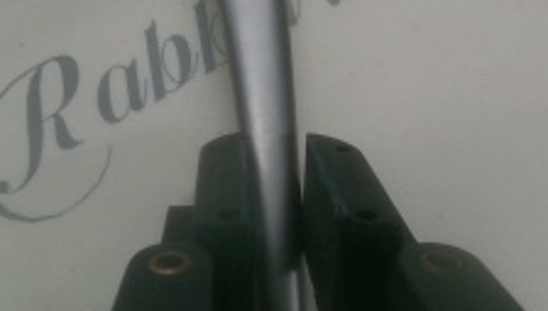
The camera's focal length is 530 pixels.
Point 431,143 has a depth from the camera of 133 millimeters.
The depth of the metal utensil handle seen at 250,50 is 98 millimeters.
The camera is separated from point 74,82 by 116 millimeters.
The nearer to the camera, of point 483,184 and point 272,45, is point 272,45.
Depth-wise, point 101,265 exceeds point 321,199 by 25 millimeters.
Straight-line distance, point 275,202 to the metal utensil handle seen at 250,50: 28 millimeters.
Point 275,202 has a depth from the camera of 96 millimeters.
